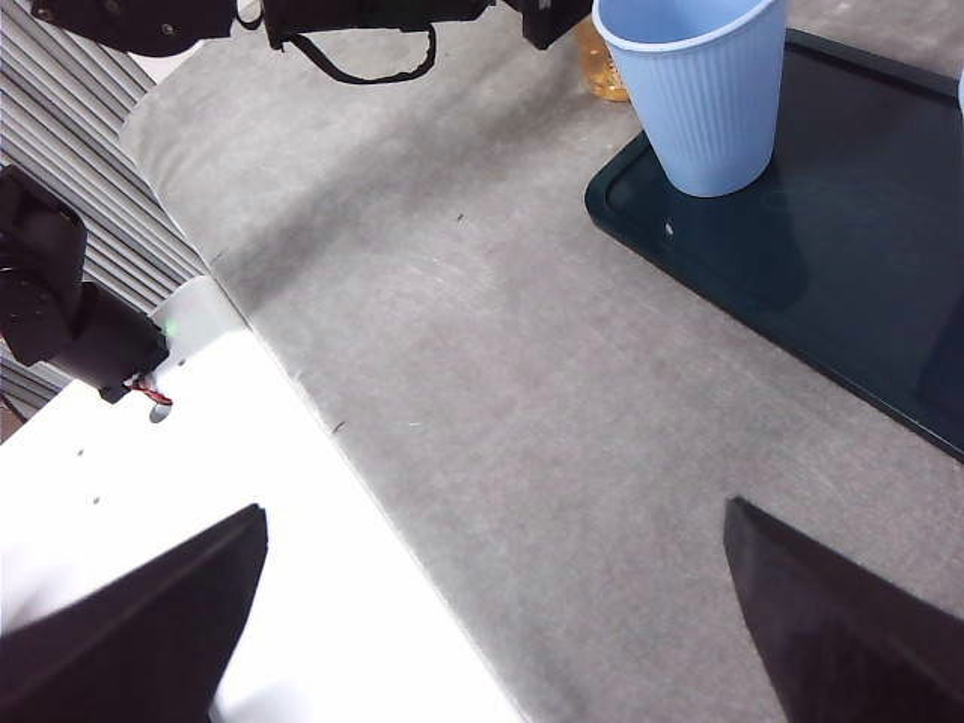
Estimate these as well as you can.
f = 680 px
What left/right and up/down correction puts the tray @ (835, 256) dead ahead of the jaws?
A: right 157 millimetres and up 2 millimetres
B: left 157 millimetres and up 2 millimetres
A
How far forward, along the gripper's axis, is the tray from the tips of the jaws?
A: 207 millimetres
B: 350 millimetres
A
